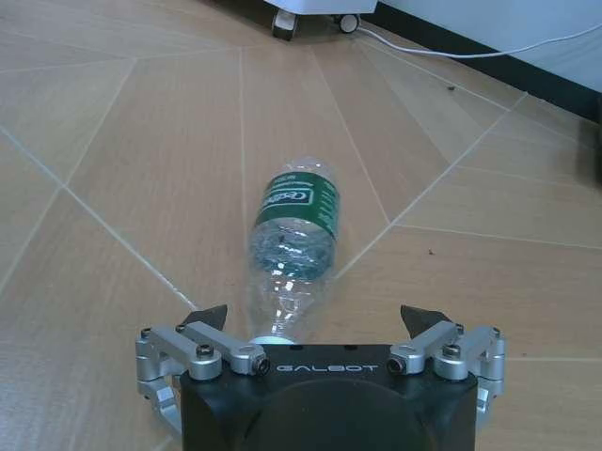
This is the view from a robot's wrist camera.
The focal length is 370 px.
If I'm looking through this camera, how far away is the bottle at (x=296, y=236) in millimetres? Answer: About 230 mm
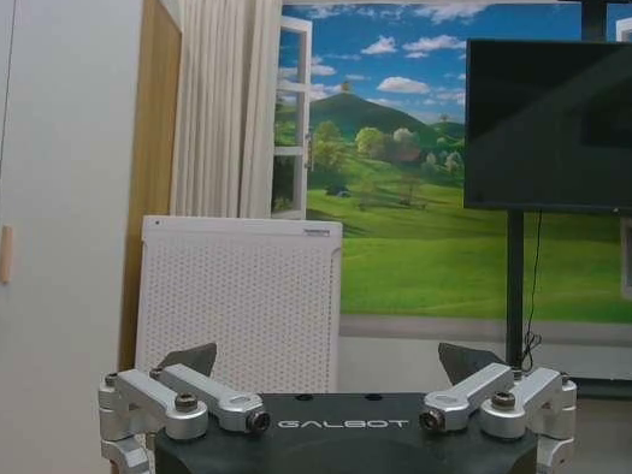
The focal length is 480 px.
If I'm looking through this camera, how far away is pixel (x=190, y=337) in millimetres? Answer: About 1266 mm
